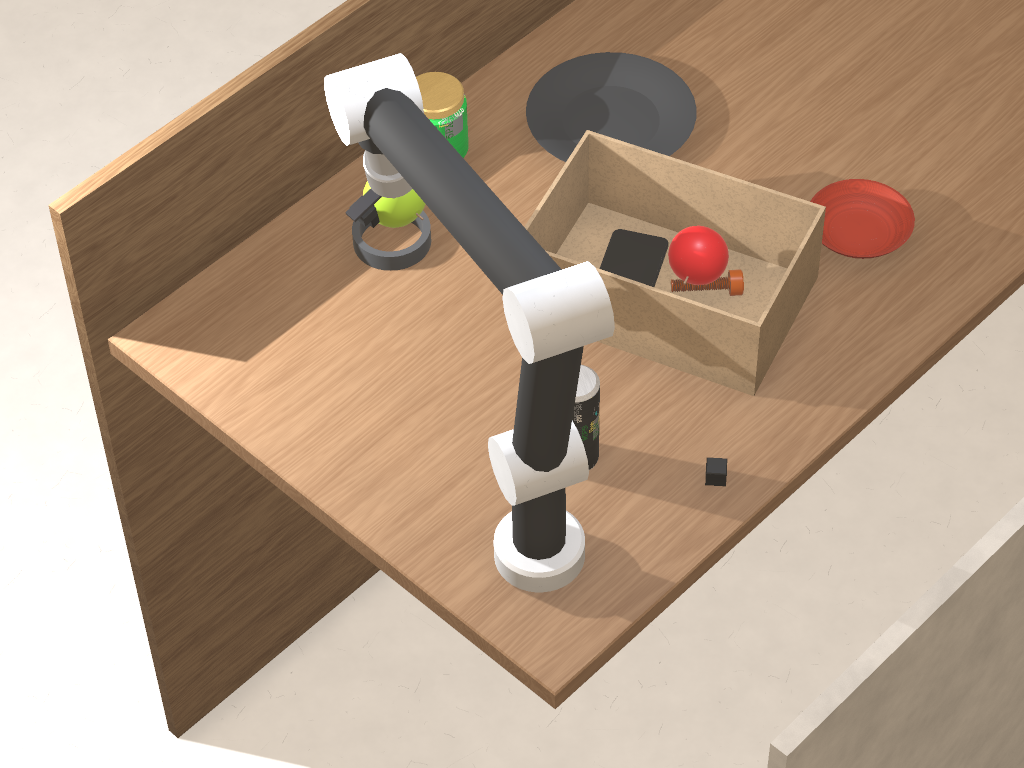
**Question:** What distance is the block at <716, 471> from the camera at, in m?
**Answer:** approx. 2.76 meters

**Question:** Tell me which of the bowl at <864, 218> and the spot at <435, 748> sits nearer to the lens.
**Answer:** the bowl at <864, 218>

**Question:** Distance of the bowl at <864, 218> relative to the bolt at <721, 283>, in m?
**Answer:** approx. 0.22 meters

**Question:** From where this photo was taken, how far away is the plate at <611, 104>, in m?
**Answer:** approx. 3.16 meters

